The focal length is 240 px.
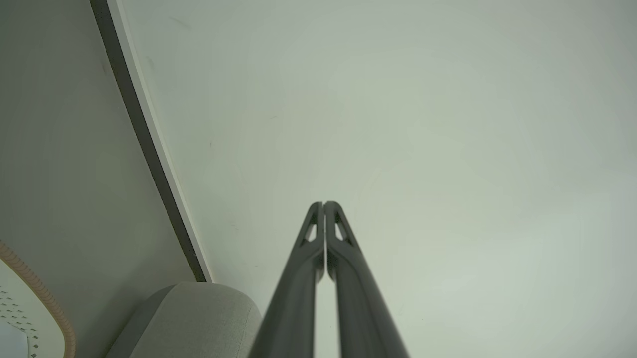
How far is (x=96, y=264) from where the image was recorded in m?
0.53

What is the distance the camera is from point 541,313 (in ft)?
3.26

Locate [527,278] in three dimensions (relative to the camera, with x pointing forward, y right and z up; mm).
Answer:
(887, 793, -337)

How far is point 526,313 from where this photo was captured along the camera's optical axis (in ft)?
3.27

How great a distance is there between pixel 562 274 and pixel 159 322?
134.7cm

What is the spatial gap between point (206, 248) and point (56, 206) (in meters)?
0.46

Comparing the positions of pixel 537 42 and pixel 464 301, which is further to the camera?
pixel 464 301

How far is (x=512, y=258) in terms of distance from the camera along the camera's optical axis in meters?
0.83

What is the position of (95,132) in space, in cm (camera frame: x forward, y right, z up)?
(52.1, -49.7, 12.8)

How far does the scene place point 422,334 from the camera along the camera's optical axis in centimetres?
108.8

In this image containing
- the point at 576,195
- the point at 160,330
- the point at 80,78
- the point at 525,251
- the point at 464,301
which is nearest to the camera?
the point at 80,78

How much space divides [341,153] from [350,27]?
0.949ft

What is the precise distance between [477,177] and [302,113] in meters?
0.52

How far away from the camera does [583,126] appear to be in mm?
595

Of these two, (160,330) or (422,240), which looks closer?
(160,330)

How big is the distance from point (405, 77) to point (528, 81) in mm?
294

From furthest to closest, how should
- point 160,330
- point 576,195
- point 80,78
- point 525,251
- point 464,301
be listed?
point 464,301, point 525,251, point 576,195, point 160,330, point 80,78

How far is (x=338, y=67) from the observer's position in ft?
1.80

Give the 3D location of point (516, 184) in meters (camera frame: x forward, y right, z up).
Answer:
(0.688, 0.576, 0.015)

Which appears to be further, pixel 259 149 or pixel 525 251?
pixel 525 251

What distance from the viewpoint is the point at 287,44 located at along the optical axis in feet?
1.73

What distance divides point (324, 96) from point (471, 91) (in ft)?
1.15

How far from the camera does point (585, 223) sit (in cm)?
75.3
